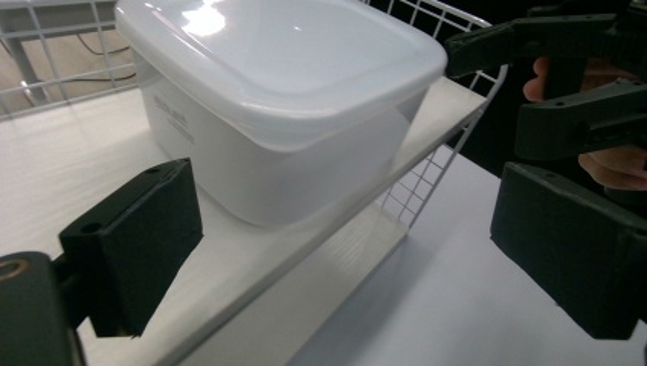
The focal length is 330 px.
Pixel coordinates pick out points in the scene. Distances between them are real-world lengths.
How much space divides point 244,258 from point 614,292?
114 mm

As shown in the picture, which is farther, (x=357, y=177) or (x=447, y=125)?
(x=447, y=125)

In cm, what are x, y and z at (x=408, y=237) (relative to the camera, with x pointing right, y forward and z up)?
(10.8, 42.2, -6.9)

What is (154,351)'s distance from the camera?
10.6cm

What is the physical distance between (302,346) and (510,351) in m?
0.220

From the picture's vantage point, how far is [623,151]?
0.187m

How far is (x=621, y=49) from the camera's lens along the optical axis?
0.163 metres

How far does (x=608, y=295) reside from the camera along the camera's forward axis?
0.065m

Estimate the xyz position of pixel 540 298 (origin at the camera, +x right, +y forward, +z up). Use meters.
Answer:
(0.262, 0.396, -0.138)

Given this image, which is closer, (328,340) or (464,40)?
(464,40)

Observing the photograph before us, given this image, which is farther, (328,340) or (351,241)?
(351,241)

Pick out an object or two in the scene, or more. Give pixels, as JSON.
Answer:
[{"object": "white board", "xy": [69, 166]}]

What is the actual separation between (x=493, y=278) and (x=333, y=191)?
0.336 metres

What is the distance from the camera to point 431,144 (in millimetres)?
215

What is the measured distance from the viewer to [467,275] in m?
0.399

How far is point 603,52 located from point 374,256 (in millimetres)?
267

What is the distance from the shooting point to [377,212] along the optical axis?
419 mm

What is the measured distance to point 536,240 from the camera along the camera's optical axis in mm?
84
